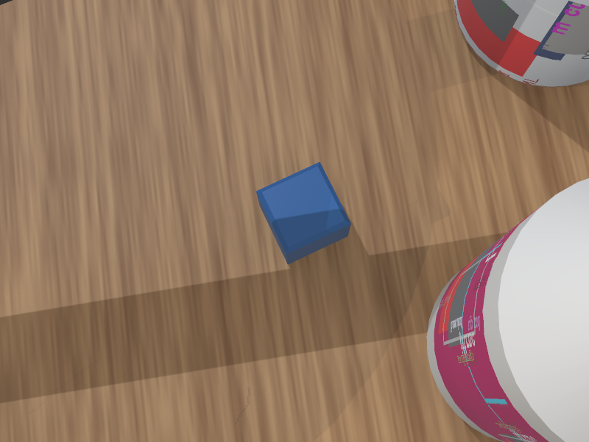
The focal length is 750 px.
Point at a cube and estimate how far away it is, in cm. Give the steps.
Location: (303, 213)
Edges: (270, 228), (337, 197)
Span in the image = sqrt((337 - 270)^2 + (228 - 197)^2) = 74 px
Physical span ≈ 2.3 cm
Distance from the camera = focal length * physical span / span in the image = 750 * 2.3 / 74 = 23.3 cm
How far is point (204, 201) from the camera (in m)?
0.26
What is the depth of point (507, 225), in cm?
25.8
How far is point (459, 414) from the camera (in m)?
0.24
